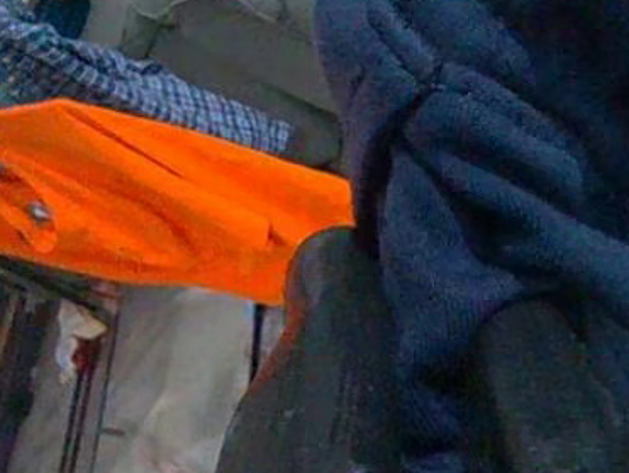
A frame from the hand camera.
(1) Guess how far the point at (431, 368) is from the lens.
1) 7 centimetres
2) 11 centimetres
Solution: 1) 7 centimetres
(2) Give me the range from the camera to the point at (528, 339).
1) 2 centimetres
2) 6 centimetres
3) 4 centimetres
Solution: 2) 6 centimetres
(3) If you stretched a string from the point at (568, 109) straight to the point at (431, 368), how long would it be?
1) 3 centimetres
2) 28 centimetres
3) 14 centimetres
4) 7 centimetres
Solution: 1) 3 centimetres
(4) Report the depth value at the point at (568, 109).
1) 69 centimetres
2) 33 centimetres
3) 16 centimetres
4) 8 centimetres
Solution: 4) 8 centimetres
